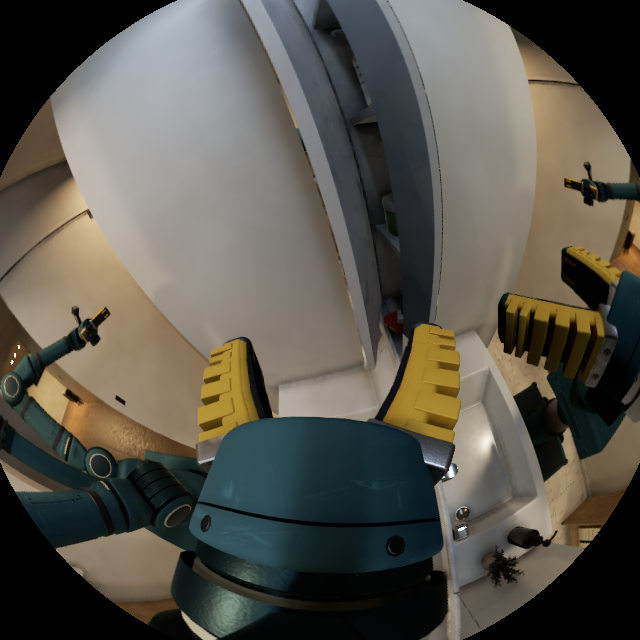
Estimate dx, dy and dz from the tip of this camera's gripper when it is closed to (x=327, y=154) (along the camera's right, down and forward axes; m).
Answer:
(0.001, -0.163, 0.025)

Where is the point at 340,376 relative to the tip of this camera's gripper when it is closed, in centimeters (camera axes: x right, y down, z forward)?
(6.4, 17.0, 58.2)

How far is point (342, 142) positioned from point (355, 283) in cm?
18.6

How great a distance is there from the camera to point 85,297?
654mm

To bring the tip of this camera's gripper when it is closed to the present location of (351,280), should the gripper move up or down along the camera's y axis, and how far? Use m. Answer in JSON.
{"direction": "up", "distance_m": 0.067}

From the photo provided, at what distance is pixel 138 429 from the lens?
1.725 meters

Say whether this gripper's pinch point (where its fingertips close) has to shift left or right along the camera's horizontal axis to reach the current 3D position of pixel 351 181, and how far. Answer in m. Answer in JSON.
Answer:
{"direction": "right", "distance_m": 0.034}

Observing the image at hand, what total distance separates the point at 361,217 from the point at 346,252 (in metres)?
0.105

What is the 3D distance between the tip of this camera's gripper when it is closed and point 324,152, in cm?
16.1

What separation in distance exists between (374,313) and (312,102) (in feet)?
1.028

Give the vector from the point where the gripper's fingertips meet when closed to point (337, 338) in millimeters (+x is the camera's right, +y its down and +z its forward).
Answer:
(43, 30, 473)

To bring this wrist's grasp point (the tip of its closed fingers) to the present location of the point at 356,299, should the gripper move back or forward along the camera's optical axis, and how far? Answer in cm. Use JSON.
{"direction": "forward", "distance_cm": 13.9}

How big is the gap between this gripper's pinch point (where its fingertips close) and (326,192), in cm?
14.4

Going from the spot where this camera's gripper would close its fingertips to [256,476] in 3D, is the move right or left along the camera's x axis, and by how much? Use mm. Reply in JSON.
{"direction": "left", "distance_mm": 18}

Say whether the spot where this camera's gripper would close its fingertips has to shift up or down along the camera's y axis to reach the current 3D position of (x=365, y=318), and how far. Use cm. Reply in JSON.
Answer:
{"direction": "up", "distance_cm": 2.4}

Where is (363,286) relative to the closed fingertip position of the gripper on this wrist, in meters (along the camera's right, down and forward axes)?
(0.048, -0.063, 0.140)

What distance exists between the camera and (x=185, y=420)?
1.226 meters

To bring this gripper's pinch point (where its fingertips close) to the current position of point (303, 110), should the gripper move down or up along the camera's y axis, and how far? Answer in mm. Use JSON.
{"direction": "up", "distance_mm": 188}

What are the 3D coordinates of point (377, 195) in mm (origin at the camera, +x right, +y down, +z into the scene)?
(100, -216, 313)

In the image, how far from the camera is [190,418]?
128.4 cm
